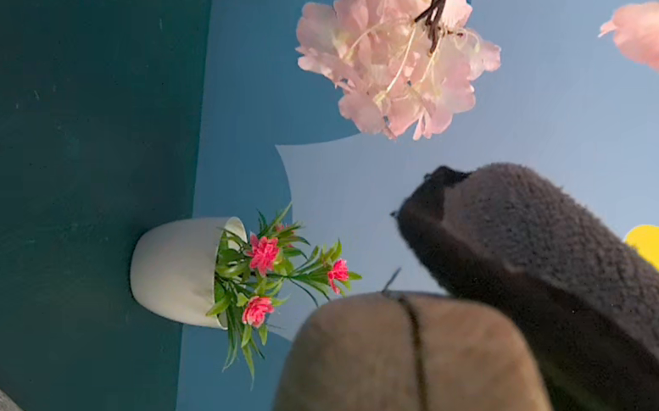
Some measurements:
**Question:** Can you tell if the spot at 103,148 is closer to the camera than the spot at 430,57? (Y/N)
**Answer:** N.

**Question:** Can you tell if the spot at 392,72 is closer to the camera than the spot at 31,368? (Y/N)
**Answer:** Y.

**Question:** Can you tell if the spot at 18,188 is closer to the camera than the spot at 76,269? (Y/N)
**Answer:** Y.

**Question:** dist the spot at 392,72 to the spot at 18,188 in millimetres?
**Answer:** approx 250 mm

